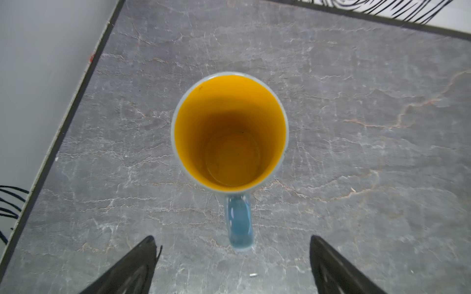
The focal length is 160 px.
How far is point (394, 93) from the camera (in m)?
0.247
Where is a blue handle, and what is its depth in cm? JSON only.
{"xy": [239, 223], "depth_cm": 11.6}
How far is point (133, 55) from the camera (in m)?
0.265
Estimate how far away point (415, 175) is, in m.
0.223
